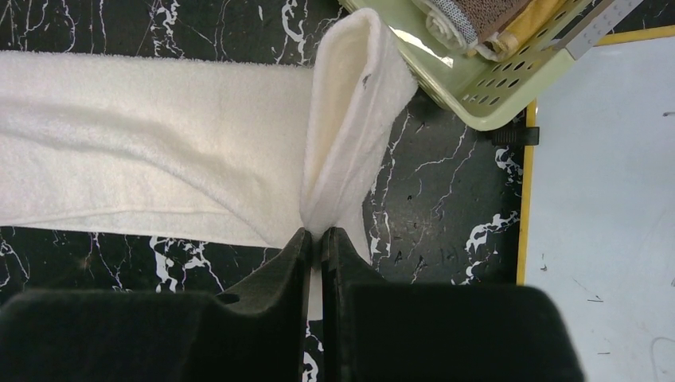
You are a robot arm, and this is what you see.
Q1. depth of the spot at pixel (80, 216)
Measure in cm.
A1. 31.2 centimetres

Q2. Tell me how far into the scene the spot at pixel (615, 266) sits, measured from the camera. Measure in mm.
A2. 245 millimetres

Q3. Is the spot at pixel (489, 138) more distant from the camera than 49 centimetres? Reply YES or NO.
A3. NO

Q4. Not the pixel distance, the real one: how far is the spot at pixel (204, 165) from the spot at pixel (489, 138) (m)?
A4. 0.239 metres

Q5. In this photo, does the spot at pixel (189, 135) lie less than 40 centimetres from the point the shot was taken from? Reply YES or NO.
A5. YES

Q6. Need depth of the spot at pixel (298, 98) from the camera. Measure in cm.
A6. 27.9 centimetres

